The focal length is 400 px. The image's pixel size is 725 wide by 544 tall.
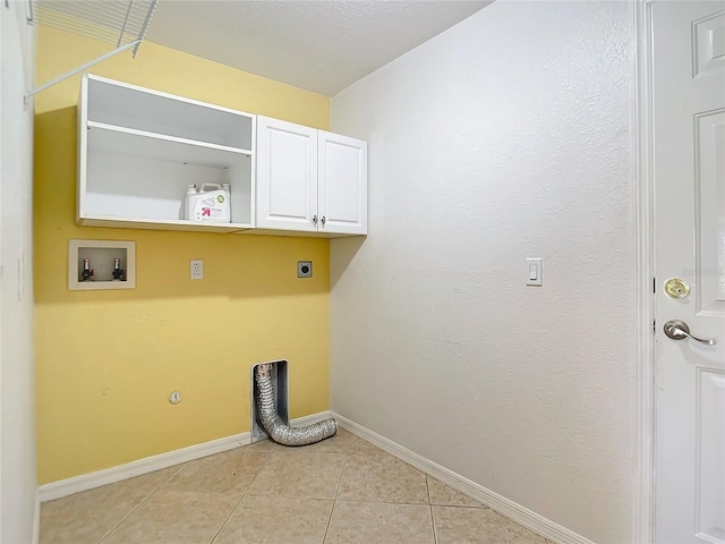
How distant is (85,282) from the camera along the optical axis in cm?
212

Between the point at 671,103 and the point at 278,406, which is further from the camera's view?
the point at 278,406

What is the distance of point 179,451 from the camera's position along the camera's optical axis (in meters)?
2.43

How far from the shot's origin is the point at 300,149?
8.08 ft

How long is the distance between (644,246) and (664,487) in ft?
2.95

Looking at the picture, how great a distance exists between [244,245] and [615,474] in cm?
234

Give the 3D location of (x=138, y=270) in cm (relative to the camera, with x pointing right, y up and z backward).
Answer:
(-130, 1, -230)

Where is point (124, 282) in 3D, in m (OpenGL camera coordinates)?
(-1.36, -0.06, -2.25)

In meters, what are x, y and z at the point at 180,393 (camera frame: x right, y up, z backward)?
(-1.13, -0.75, -2.45)

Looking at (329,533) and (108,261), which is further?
(108,261)

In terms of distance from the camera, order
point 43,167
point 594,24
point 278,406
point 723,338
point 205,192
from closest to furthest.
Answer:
1. point 723,338
2. point 594,24
3. point 43,167
4. point 205,192
5. point 278,406

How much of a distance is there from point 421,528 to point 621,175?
176cm

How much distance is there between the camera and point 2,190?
0.84 m

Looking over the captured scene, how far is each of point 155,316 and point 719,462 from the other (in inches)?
106

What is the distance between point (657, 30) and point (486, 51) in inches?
29.9

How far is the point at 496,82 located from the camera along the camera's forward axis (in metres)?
1.98

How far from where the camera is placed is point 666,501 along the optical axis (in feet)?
4.79

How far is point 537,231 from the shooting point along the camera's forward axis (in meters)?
1.82

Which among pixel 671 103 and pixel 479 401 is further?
pixel 479 401

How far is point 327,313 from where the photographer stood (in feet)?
10.2

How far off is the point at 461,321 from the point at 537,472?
78 centimetres

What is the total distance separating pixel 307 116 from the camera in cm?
298

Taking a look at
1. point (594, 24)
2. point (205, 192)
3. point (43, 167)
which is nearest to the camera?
point (594, 24)
